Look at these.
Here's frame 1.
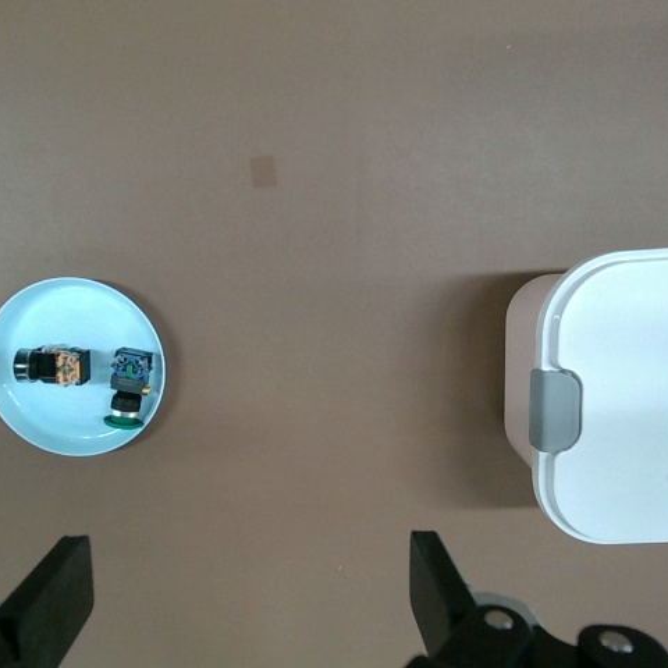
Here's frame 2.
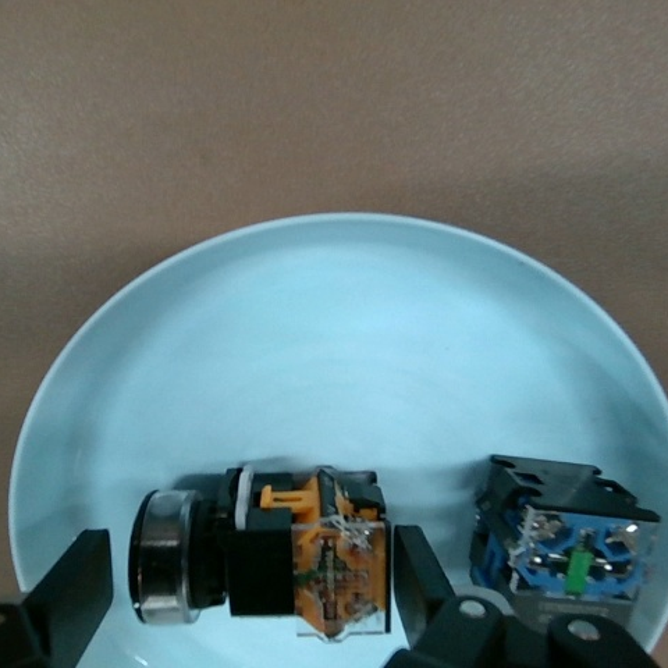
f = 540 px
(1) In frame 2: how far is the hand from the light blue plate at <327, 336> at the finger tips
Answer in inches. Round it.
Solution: 3 inches
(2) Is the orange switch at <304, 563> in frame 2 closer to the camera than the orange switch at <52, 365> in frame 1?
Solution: yes
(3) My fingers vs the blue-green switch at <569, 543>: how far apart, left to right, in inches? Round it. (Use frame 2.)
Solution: right by 3 inches
